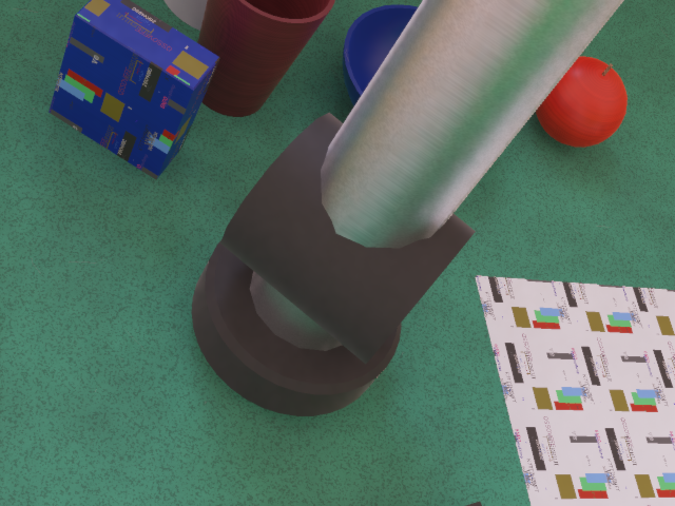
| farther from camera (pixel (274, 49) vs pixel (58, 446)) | pixel (274, 49) |
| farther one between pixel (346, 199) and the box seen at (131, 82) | the box seen at (131, 82) |
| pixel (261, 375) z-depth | 586 mm |
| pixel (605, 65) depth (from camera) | 792 mm |
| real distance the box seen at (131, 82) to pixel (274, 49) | 88 mm |
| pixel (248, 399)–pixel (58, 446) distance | 103 mm |
